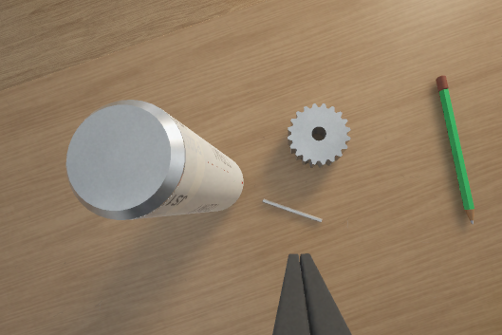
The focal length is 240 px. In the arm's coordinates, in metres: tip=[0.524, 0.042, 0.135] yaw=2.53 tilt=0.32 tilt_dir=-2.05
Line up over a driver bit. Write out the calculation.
Driver bit: pixel (292, 211)
Going straight down, the gripper lands at: (297, 243)
Error right in the image ≈ -0.003 m
Error up in the image ≈ 0.031 m
Image right, in the arm's axes = (cos(yaw), sin(yaw)) = (cos(2.53), sin(2.53)) = (-0.819, 0.574)
Image up, in the arm's axes = (-sin(yaw), cos(yaw)) = (-0.574, -0.819)
Move = error right * image right + error up * image up = -0.003 * (-0.819, 0.574) + 0.031 * (-0.574, -0.819) = (-0.015, -0.027) m
Goal = tip + move = (0.524, 0.042) + (-0.015, -0.027) = (0.509, 0.015) m
Distance to move = sqrt((-0.015)^2 + (-0.027)^2) = 0.031 m
Lined up to begin with (within 0.02 m)? 0.031 >= 0.02, so no
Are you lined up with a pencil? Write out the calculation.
Pencil: pixel (455, 147)
Going straight down, the gripper lands at: (297, 243)
Error right in the image ≈ 0.146 m
Error up in the image ≈ 0.086 m
Image right, in the arm's axes = (cos(yaw), sin(yaw)) = (cos(2.53), sin(2.53)) = (-0.819, 0.574)
Image up, in the arm's axes = (-sin(yaw), cos(yaw)) = (-0.574, -0.819)
Move = error right * image right + error up * image up = 0.146 * (-0.819, 0.574) + 0.086 * (-0.574, -0.819) = (-0.169, 0.013) m
Goal = tip + move = (0.524, 0.042) + (-0.169, 0.013) = (0.355, 0.055) m
Distance to move = sqrt((-0.169)^2 + 0.013^2) = 0.169 m
Lined up (within 0.02 m)? 0.169 >= 0.02, so no
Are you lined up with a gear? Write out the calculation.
Gear: pixel (322, 127)
Going straight down, the gripper lands at: (297, 243)
Error right in the image ≈ 0.024 m
Error up in the image ≈ 0.103 m
Image right, in the arm's axes = (cos(yaw), sin(yaw)) = (cos(2.53), sin(2.53)) = (-0.819, 0.574)
Image up, in the arm's axes = (-sin(yaw), cos(yaw)) = (-0.574, -0.819)
Move = error right * image right + error up * image up = 0.024 * (-0.819, 0.574) + 0.103 * (-0.574, -0.819) = (-0.079, -0.071) m
Goal = tip + move = (0.524, 0.042) + (-0.079, -0.071) = (0.445, -0.029) m
Distance to move = sqrt((-0.079)^2 + (-0.071)^2) = 0.106 m
Lined up (within 0.02 m)? 0.106 >= 0.02, so no
